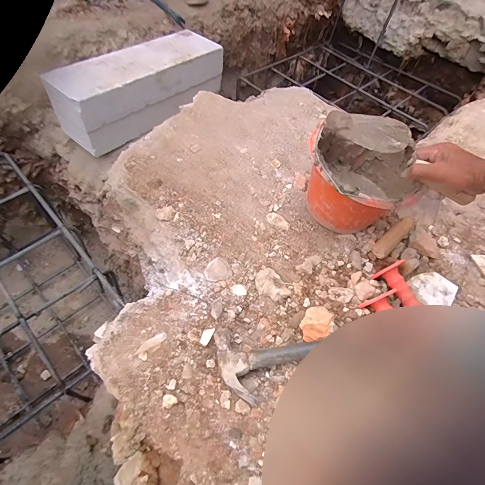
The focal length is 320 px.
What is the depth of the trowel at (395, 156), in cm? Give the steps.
Endpoints: (325, 121), (472, 201)
Physical size ≈ 27.0 cm
Size in pixels = √((472 - 325)² + (201 - 121)²) = 167 px
Distance = focal length · physical size / size in pixels = 320 · 27.0 / 167 = 51.7 cm
